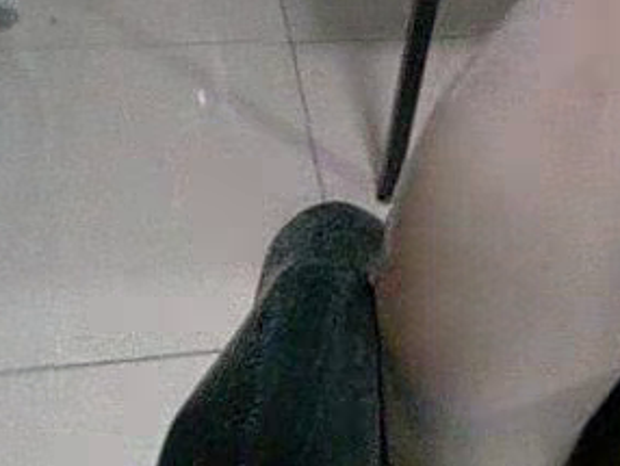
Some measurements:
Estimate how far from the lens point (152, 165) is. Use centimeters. Depth: 102.8 cm.
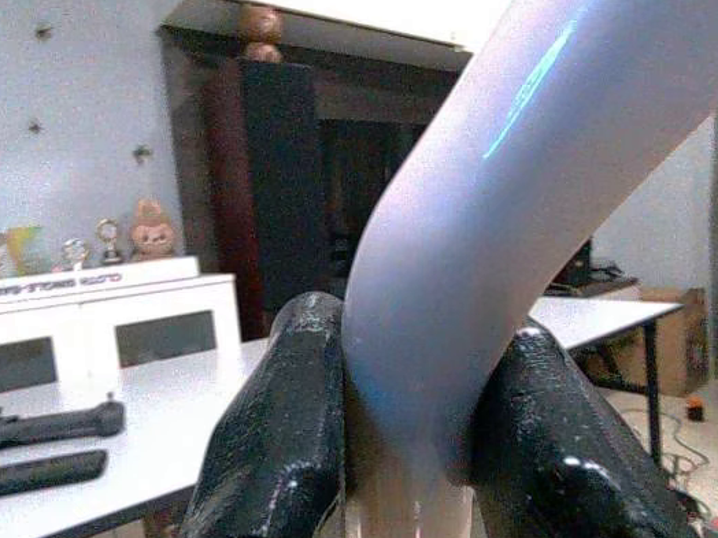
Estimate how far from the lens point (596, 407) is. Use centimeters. Depth: 6.3 cm.
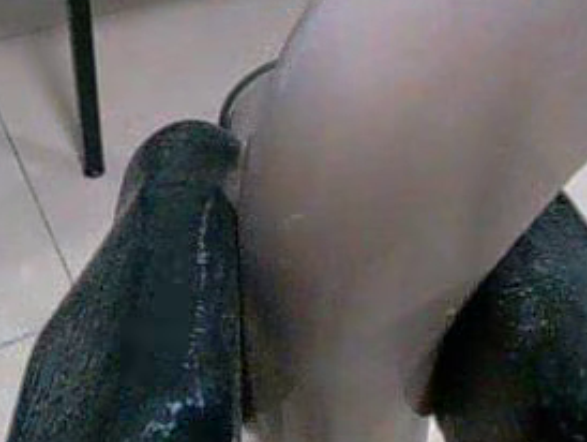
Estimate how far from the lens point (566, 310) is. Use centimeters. Depth: 6.3 cm.
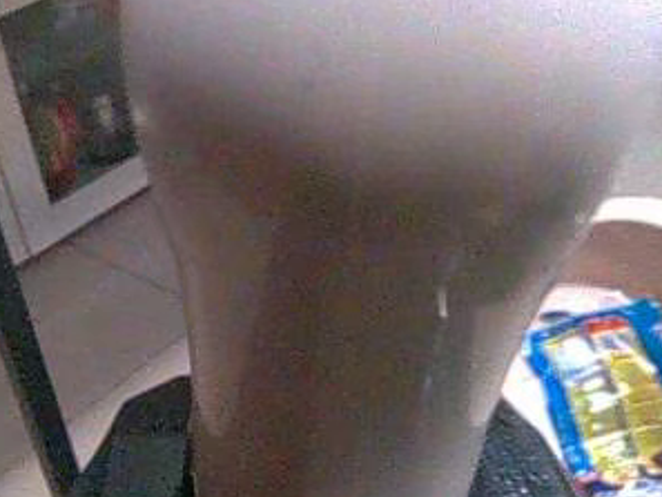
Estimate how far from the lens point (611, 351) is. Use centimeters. Depth: 60.9 cm.
